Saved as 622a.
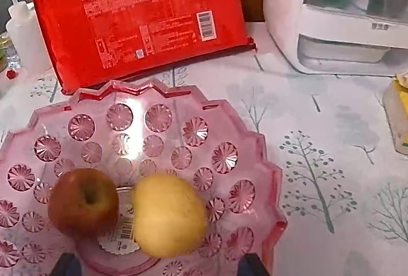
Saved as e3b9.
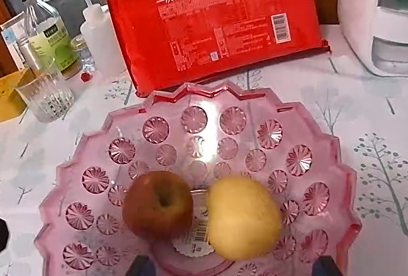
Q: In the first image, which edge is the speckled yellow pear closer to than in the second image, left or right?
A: Left
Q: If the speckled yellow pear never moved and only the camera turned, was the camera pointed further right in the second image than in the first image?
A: No
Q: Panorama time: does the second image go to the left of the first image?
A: Yes
